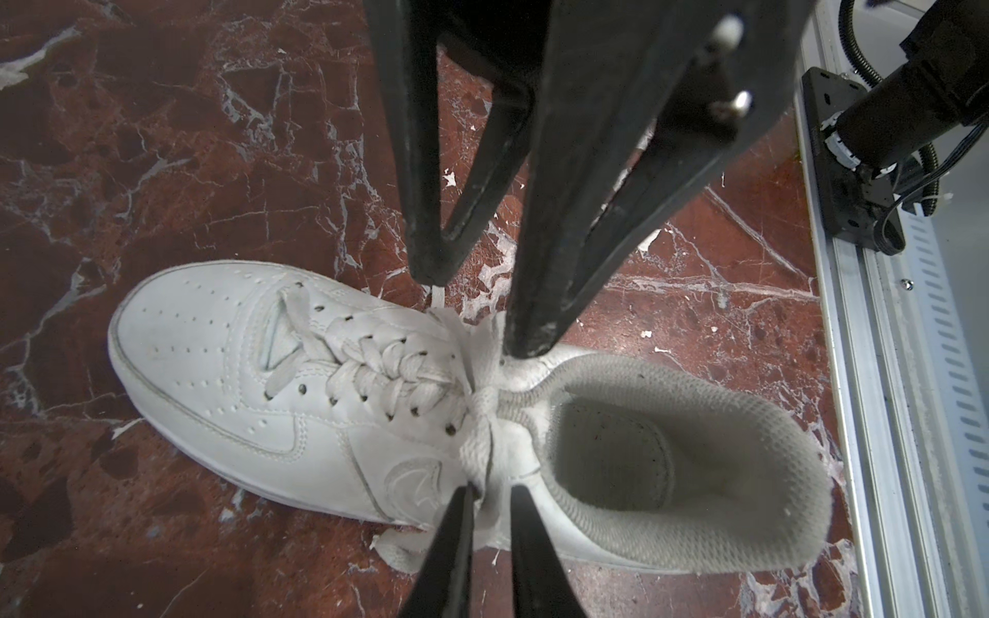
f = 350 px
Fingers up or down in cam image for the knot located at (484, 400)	up
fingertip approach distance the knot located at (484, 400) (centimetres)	2
